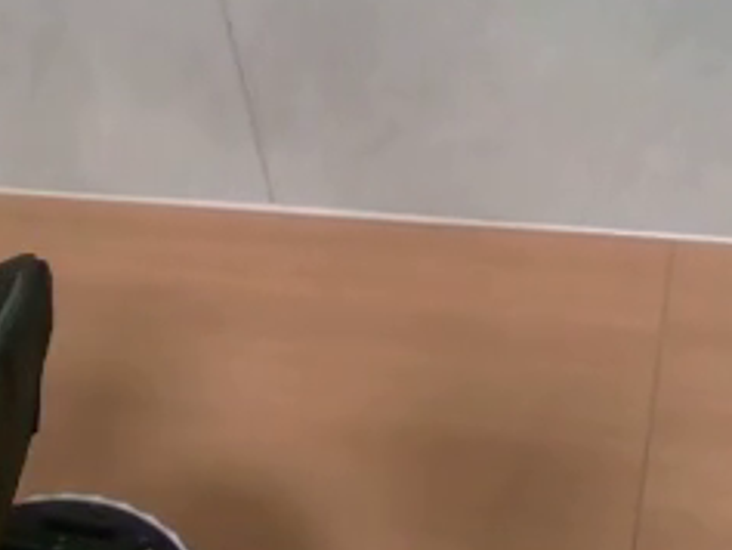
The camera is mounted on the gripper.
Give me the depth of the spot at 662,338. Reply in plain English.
69 cm from the camera.
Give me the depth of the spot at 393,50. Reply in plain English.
70 cm from the camera.
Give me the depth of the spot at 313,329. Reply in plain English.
75 cm from the camera.
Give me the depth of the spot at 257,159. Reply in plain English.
81 cm from the camera.
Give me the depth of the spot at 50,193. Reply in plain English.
89 cm from the camera.
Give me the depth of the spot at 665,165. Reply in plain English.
71 cm from the camera.
